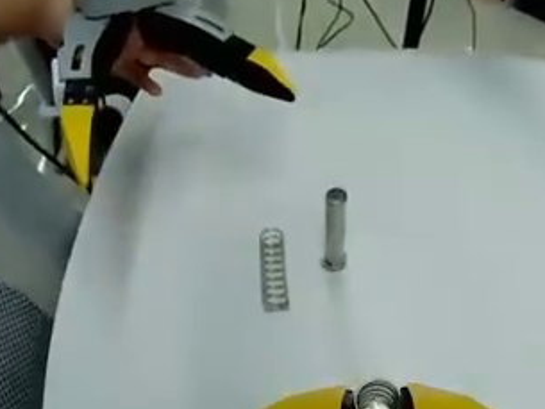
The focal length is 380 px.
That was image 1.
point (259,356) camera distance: 193 millimetres.
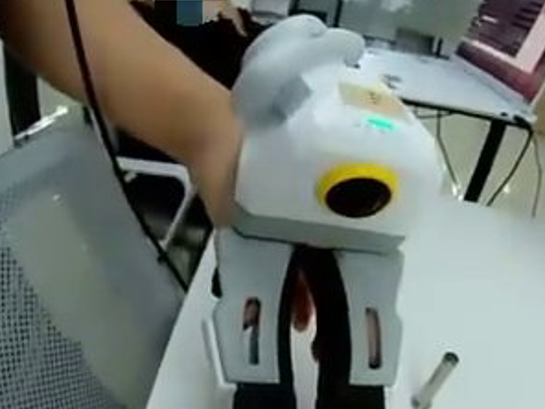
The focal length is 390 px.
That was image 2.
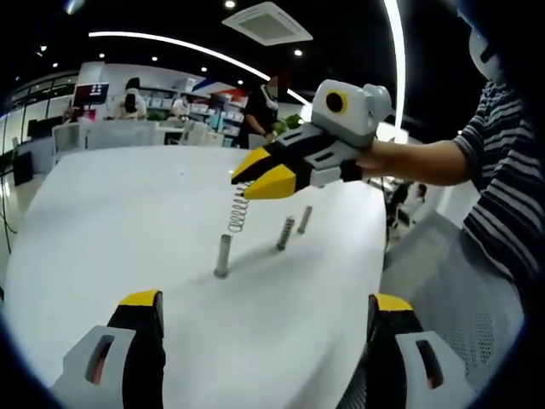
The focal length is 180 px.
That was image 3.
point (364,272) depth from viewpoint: 284 millimetres.
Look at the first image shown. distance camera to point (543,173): 281 millimetres.
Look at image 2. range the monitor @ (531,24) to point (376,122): 632 millimetres.
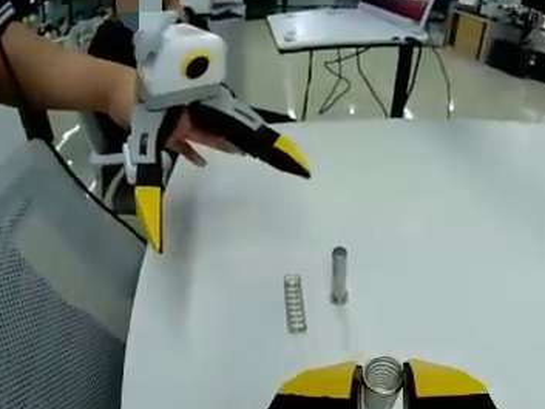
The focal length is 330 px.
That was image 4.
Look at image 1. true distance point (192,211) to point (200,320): 94 millimetres.
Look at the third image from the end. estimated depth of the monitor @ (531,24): 506 millimetres.
